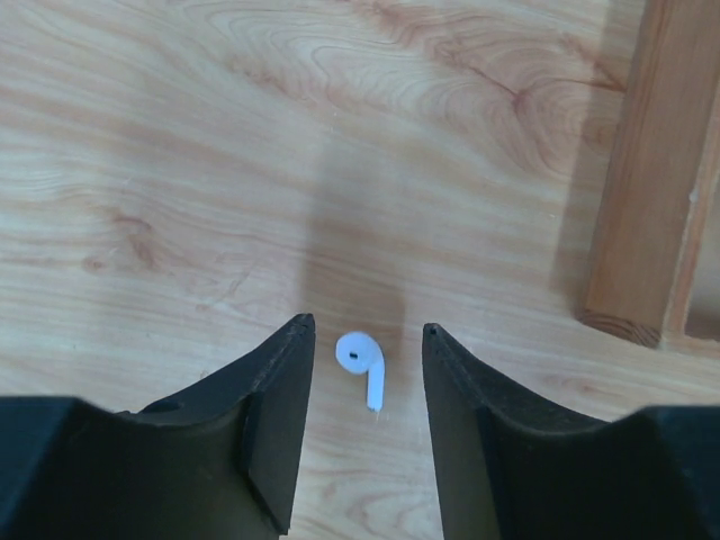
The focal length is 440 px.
<question>Pixel column 60, row 21 from pixel column 401, row 498, distance?
a. 23.0 cm b. 10.0 cm c. 6.6 cm d. 15.2 cm</question>
<answer>a</answer>
<question>How far away from the viewer does pixel column 401, row 498 sit?
a. 18.1 cm b. 11.7 cm c. 7.5 cm d. 28.2 cm</question>
<answer>a</answer>
<question>How much farther into the scene does pixel column 394, row 407 lie than pixel column 626, row 433?
a. 14.4 cm b. 5.2 cm c. 8.6 cm</question>
<answer>a</answer>
